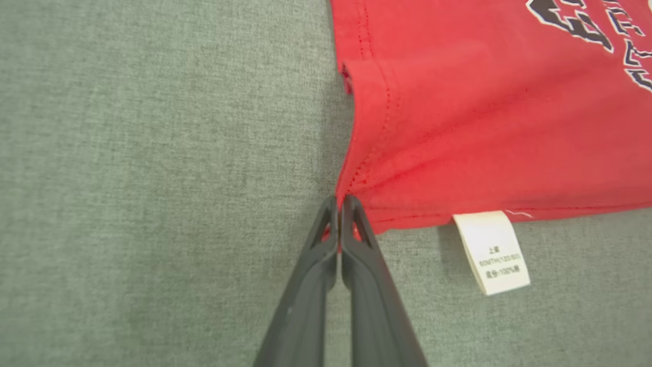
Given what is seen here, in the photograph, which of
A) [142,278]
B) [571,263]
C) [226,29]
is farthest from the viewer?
[571,263]

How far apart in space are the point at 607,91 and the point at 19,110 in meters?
0.29

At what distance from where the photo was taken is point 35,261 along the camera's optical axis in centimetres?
8.6

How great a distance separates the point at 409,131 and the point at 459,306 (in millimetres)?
75

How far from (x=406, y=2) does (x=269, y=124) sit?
0.339ft

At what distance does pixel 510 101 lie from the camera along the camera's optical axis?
0.14m

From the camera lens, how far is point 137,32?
107 mm

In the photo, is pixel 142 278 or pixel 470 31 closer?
pixel 142 278

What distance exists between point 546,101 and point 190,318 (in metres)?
0.20

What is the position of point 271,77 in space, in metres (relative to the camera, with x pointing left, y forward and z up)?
(0.022, 0.115, 0.043)

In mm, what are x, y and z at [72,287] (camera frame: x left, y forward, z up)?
(78, 88, -32)

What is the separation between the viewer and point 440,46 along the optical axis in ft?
0.47

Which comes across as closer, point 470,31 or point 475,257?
point 475,257

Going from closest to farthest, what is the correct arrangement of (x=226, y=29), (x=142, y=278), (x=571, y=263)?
(x=142, y=278) → (x=226, y=29) → (x=571, y=263)

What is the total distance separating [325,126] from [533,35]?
148 millimetres

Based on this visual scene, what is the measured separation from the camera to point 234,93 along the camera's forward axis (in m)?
0.11

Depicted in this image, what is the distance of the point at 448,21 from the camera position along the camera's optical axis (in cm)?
15.0

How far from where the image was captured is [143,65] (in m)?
0.10

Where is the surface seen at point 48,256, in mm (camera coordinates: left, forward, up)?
(85, 88, -23)

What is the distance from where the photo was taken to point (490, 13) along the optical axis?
6.29 inches

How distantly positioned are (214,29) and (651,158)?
253 millimetres

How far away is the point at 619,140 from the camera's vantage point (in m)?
0.16

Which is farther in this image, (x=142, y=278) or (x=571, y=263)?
(x=571, y=263)
